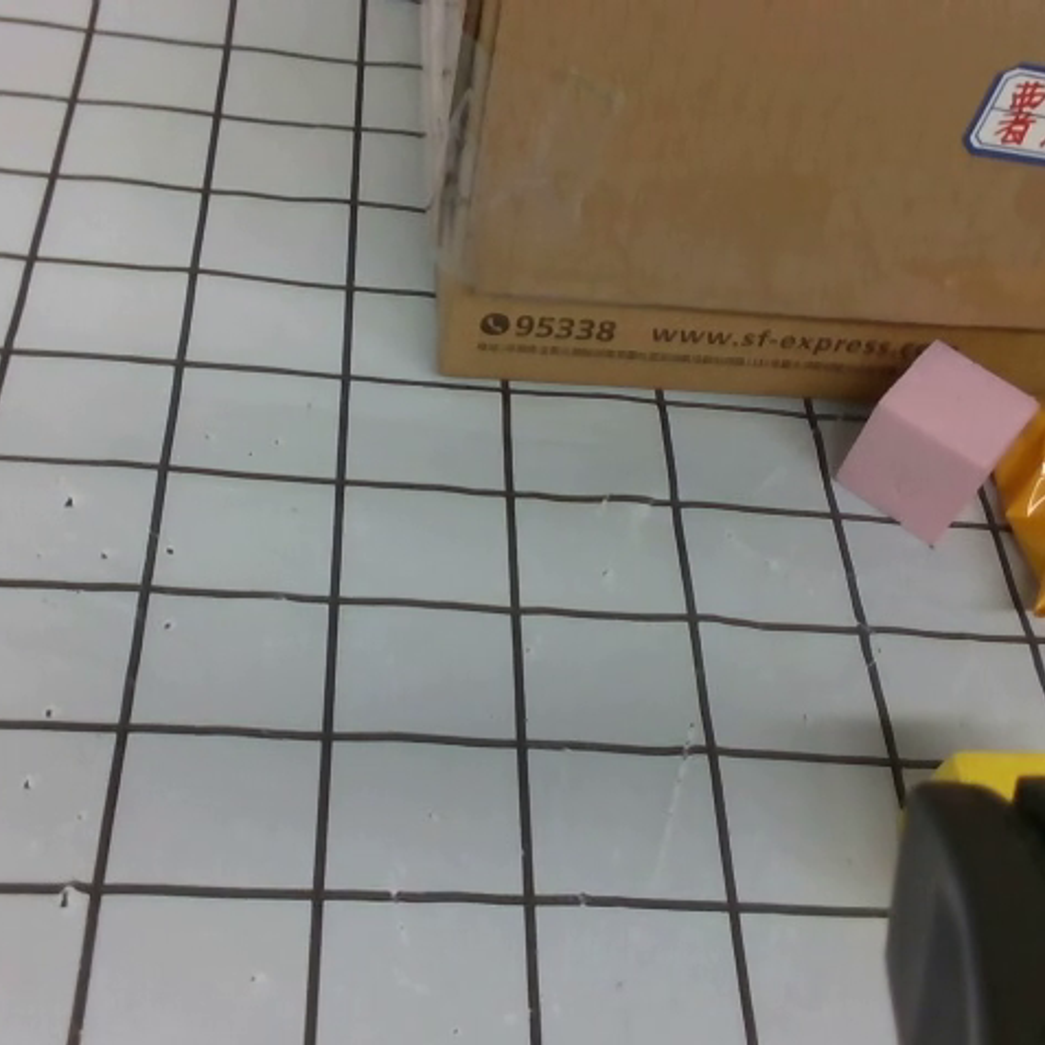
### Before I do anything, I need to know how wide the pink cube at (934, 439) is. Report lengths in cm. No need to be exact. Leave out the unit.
3

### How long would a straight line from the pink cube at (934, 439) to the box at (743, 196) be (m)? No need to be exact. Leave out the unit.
0.09

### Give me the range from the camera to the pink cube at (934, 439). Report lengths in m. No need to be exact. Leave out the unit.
0.37

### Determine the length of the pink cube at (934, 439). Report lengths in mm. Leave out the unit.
48

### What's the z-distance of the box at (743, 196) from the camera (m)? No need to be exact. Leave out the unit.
0.34

